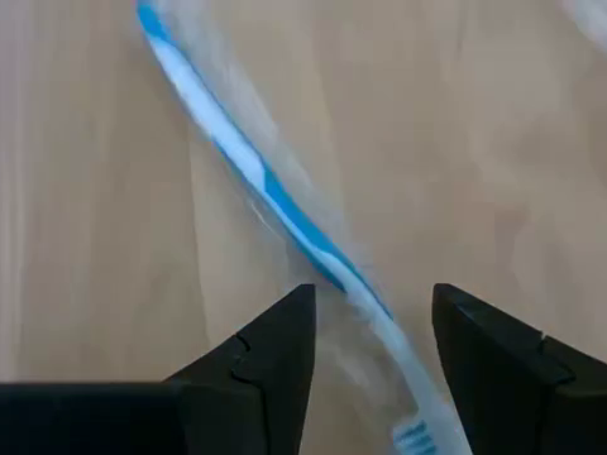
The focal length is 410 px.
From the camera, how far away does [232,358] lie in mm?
66

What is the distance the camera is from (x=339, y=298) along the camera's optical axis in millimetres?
123

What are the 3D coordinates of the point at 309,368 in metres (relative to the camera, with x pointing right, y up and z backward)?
(0.001, -0.031, -0.091)

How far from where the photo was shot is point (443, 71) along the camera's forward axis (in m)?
0.154

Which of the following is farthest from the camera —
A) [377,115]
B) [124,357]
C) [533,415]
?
[377,115]

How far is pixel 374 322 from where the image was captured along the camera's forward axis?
118 mm

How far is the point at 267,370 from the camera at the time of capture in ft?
0.201

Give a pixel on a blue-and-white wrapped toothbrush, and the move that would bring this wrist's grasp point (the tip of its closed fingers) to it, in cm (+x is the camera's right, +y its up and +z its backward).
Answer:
[263,190], offset (-3.1, 3.0, -1.8)

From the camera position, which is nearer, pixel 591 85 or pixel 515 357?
pixel 515 357

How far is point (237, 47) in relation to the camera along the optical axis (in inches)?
6.01

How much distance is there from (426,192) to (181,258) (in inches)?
3.22

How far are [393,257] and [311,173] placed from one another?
39 millimetres

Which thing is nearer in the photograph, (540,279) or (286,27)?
(540,279)

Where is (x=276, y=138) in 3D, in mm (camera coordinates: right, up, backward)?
(-9, 30, -140)

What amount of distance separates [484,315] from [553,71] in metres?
0.128

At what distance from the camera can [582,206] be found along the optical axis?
0.448 ft

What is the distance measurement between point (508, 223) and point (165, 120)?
0.121 metres

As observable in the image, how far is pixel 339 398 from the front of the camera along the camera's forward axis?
0.113m
